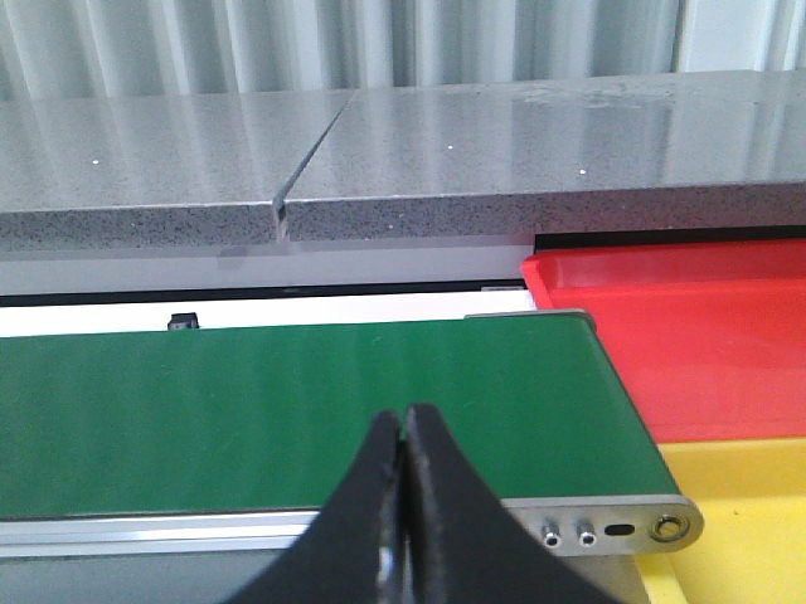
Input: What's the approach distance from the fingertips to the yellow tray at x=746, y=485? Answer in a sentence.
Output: Along the tool axis, the yellow tray at x=746, y=485 sits beyond the tool tip by 0.177 m.
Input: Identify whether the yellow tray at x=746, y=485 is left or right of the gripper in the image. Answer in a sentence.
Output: Horizontally, the yellow tray at x=746, y=485 is offset from the gripper to the right.
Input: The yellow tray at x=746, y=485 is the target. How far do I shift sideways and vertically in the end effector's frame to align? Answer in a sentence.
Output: Aligning the claw with the yellow tray at x=746, y=485 in the gripper frame takes 0.179 m right and 0.144 m down.
